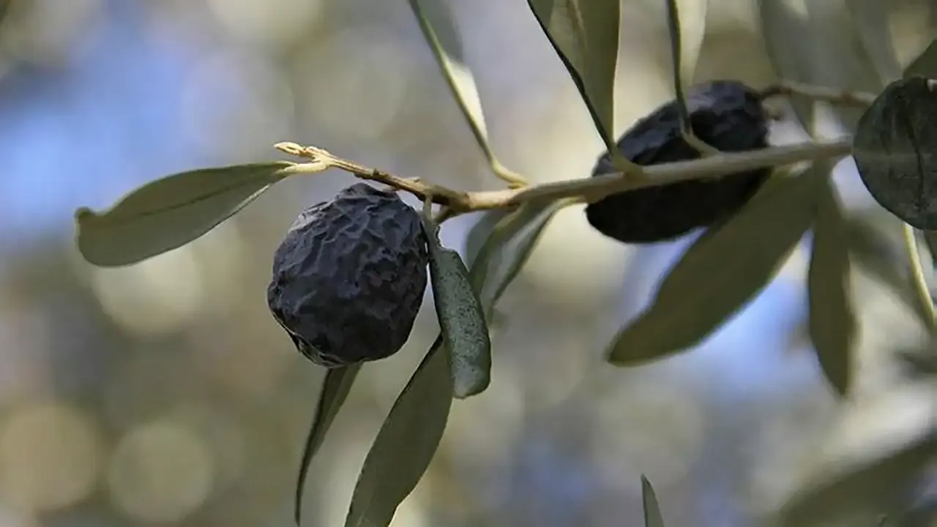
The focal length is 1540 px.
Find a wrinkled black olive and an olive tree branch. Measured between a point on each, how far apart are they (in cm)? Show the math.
Wrinkled black olive: pixel (666, 144), depth ≈ 16.1 cm
Olive tree branch: pixel (572, 187), depth ≈ 14.7 cm
Offset across the image ≈ 1.2 cm
Depth offset = 16.1 − 14.7 = 1.4 cm
Total distance = √(offset across the image² + depth offset²) = √(1.2² + 1.4²) = 1.8 cm
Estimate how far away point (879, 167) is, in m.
0.133
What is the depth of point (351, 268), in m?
0.132
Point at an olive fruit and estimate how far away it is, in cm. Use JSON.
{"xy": [350, 277], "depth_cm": 13.1}
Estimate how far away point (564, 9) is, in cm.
13.6
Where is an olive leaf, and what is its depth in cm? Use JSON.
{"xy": [831, 288], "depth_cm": 17.7}
